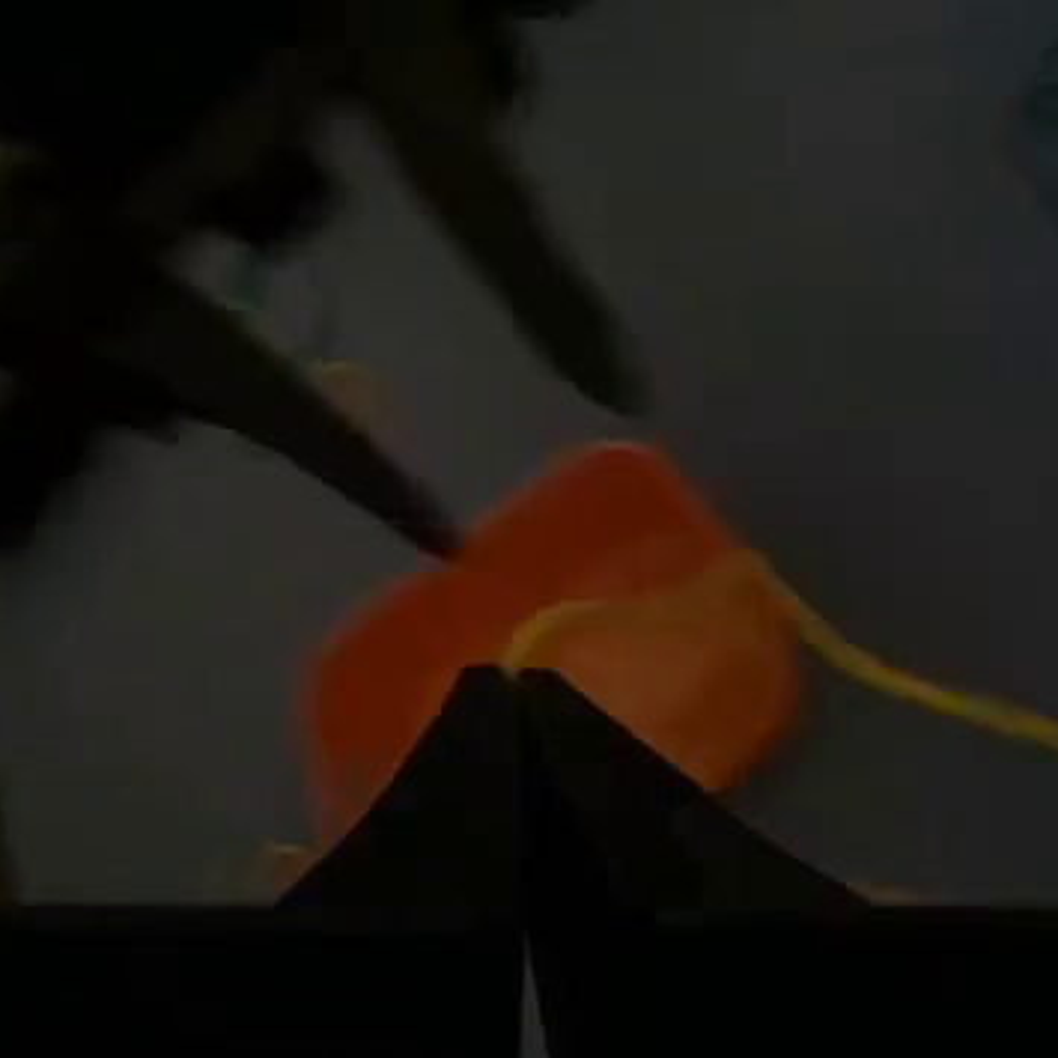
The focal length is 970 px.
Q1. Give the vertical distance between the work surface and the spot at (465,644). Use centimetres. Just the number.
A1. 1.7

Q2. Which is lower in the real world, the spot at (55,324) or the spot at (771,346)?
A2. spot at (771,346)

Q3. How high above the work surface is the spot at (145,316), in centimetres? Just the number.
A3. 23.1

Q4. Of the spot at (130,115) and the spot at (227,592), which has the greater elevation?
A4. spot at (130,115)

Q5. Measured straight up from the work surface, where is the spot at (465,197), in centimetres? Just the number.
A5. 20.9

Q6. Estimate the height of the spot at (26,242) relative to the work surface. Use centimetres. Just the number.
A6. 24.6

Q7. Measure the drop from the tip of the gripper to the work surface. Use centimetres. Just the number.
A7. 21.7

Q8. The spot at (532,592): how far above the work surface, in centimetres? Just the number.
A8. 1.8

